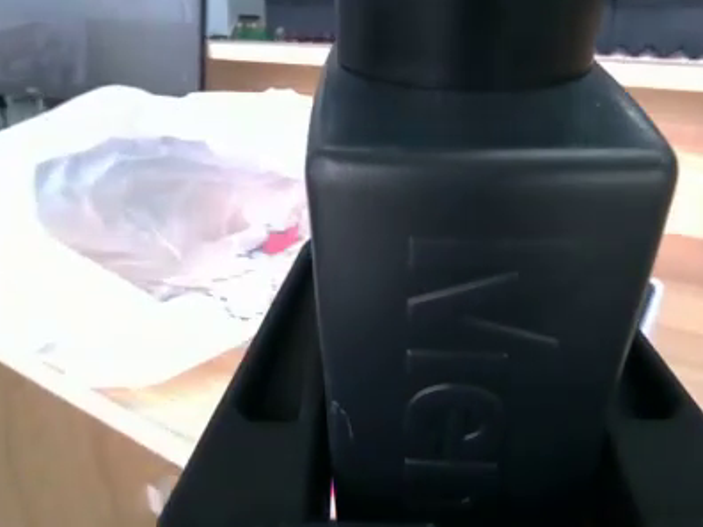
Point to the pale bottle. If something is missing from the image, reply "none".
none
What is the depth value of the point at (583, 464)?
7.3 cm
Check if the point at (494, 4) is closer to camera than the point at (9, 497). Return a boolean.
true
